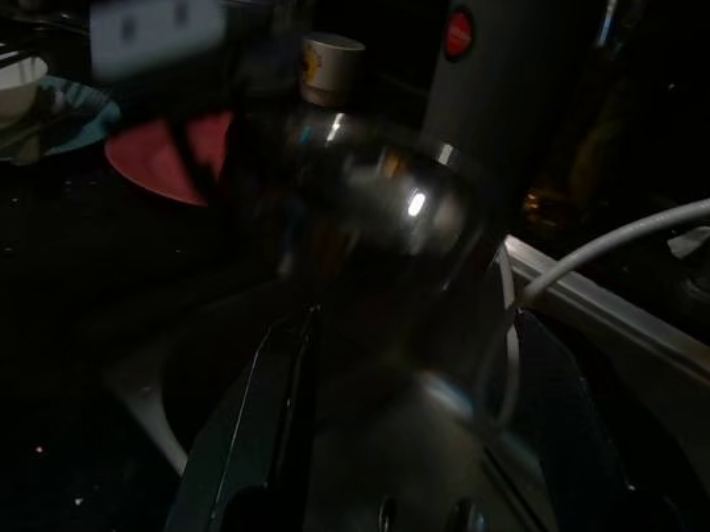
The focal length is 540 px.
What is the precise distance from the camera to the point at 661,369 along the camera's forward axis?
43.6cm

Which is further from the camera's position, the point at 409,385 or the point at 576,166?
the point at 409,385

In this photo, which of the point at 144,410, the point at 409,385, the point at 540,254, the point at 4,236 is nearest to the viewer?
the point at 144,410

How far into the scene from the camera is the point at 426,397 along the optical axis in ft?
1.897

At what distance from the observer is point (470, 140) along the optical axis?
48.3cm

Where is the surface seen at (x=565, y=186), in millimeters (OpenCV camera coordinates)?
(200, -76, 495)

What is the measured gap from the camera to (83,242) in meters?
0.377

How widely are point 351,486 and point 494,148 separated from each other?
339 millimetres

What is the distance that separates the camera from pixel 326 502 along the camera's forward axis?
19.14 inches

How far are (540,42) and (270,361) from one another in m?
0.428

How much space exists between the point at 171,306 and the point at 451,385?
0.318 metres

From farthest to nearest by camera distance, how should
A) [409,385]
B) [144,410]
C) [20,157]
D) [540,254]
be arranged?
[409,385]
[540,254]
[20,157]
[144,410]

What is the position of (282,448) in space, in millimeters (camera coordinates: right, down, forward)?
(-10, 24, 73)

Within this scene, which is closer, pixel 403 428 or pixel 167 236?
pixel 167 236

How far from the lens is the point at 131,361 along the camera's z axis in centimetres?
33.3

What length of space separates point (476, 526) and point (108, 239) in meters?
0.387

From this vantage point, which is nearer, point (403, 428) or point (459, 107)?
point (459, 107)

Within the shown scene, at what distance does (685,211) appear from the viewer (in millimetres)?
348

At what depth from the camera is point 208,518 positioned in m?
0.064

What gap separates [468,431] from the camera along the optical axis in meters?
0.559

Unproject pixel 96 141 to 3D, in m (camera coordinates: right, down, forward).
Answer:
(-0.231, -0.112, 0.481)

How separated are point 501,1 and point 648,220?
0.210 metres

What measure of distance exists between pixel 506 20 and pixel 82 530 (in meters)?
0.433
